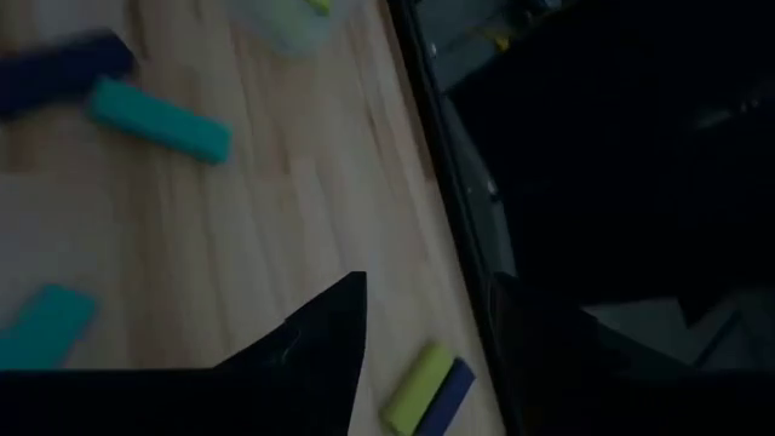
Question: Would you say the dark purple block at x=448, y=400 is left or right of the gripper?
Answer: It's right for the dark purple block at x=448, y=400.

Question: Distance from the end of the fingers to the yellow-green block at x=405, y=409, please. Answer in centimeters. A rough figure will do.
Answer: The gap is 22 centimeters.

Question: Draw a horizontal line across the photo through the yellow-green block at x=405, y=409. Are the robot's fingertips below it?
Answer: No.

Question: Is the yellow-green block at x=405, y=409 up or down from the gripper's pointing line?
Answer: Move down.

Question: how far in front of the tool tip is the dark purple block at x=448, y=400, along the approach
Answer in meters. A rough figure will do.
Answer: That'd be 0.15 meters.

